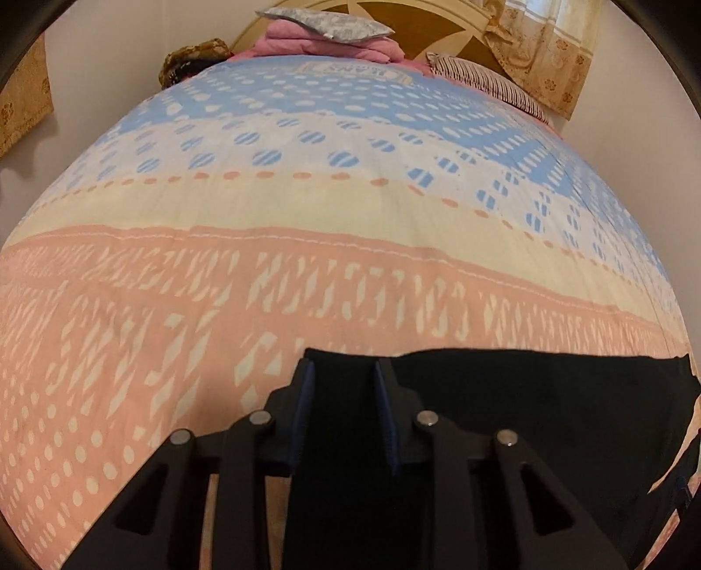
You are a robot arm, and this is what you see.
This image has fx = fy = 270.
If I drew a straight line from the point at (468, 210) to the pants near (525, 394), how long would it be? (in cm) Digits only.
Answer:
15.5
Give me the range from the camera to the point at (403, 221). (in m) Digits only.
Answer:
0.178
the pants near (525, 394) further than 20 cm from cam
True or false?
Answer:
False
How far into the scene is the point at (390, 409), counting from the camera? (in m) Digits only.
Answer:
0.081
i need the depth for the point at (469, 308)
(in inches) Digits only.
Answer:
5.8
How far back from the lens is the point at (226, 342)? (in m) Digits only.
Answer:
0.121
